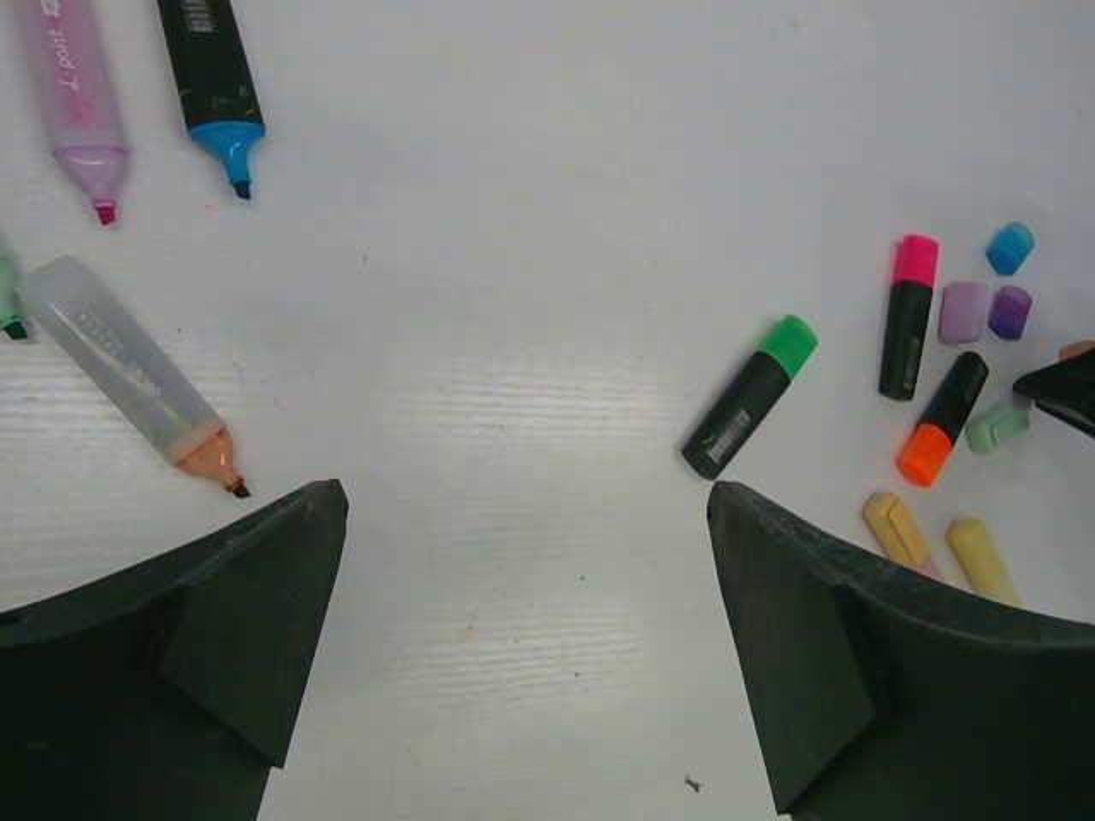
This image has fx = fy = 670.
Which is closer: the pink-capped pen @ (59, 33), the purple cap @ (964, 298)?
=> the pink-capped pen
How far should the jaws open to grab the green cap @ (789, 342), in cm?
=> 2.6 centimeters
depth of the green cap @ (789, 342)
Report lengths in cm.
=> 36.4 centimeters
